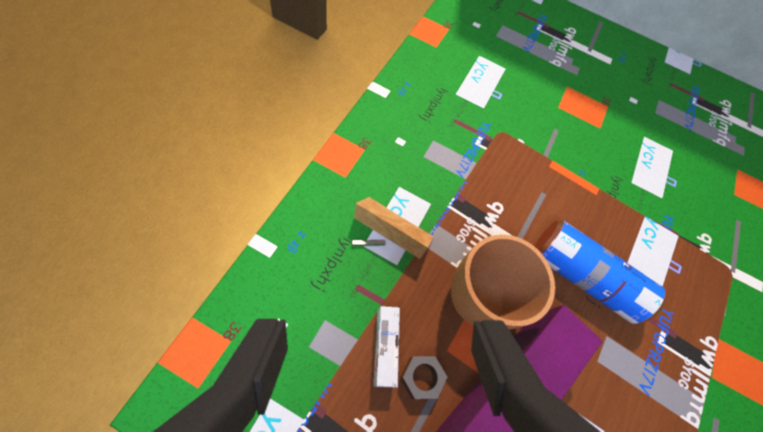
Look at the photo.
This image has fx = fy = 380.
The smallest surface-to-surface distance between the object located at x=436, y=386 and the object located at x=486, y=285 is 5 cm.
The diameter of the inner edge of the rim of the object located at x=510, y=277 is 8 cm.
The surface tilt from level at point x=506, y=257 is 84°.
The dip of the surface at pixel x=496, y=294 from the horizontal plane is 0°.
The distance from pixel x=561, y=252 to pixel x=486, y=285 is 9 cm.
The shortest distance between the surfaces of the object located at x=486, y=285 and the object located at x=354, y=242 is 9 cm.
